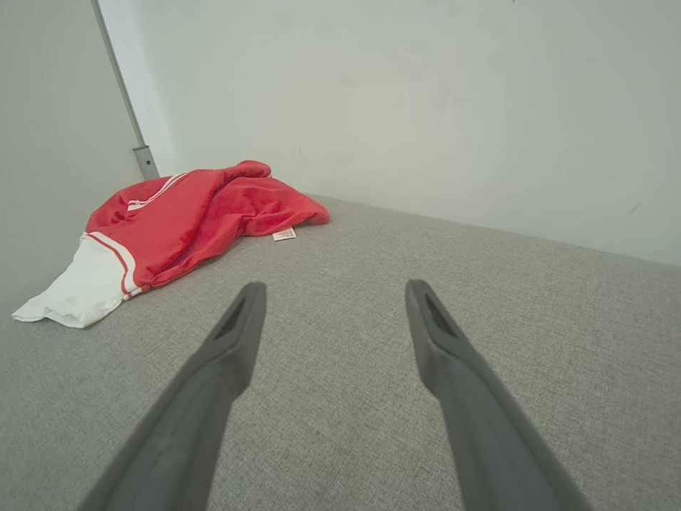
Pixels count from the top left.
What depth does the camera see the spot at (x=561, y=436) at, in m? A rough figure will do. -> ~0.16 metres
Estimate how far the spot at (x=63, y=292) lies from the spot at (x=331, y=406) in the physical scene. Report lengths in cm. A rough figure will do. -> ~33 centimetres
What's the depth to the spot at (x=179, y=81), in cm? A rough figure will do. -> ~94 centimetres
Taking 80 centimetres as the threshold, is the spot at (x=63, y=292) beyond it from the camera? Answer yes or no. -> no
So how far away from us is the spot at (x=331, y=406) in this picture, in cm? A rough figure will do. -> ~20 centimetres
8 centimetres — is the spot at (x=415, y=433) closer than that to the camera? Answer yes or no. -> no
